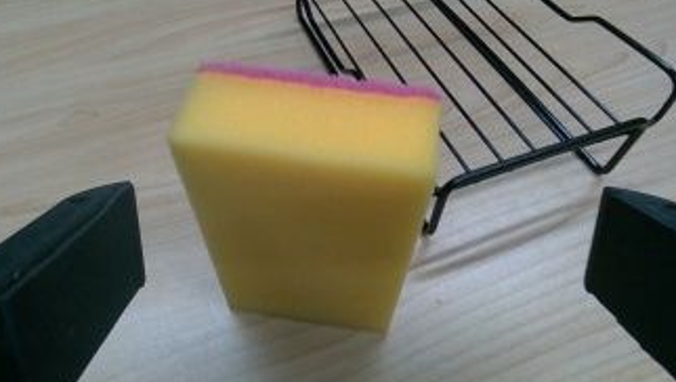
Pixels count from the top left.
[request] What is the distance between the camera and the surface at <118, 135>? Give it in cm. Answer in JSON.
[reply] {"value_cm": 25.4}
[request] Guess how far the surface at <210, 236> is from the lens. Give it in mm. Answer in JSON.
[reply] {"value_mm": 146}
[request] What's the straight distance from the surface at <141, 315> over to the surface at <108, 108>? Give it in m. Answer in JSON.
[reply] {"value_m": 0.137}
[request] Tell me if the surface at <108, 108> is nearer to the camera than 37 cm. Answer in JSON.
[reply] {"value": true}
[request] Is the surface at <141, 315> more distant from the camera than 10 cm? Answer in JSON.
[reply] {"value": true}
